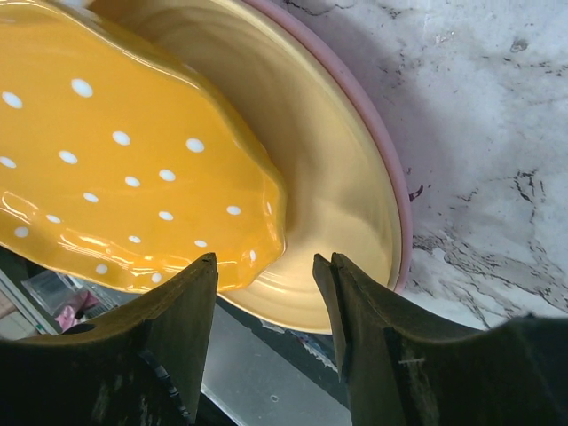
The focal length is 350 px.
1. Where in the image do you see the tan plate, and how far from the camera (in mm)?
column 333, row 204, 167 mm
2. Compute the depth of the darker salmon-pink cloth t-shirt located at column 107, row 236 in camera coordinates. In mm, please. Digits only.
no darker salmon-pink cloth t-shirt visible
